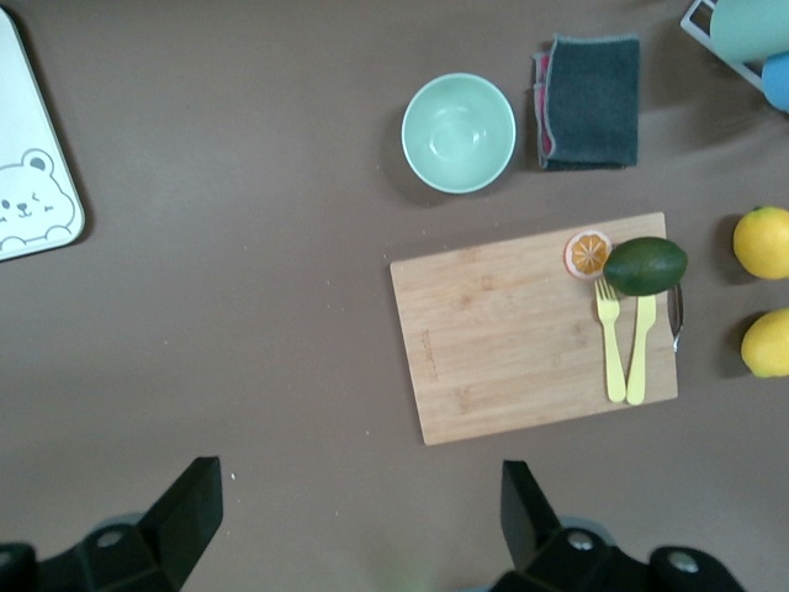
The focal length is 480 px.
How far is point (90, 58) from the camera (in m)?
0.535
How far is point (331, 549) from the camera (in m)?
0.651
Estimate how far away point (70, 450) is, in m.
0.619
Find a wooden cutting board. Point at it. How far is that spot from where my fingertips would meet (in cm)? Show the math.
Where the fingertips would meet: pixel (366, 471), depth ≈ 16.4 cm
Wooden cutting board: pixel (502, 332), depth ≈ 58.5 cm
Ahead = object depth - fingertip depth = 58.5 - 16.4 = 42.1 cm
Right of the fingertips ≈ 13.9 cm
Down from the fingertips ≈ -1.8 cm
Distance = √(ahead² + right² + down²) = √(42.1² + 13.9² + (-1.8)²) = 44.4 cm
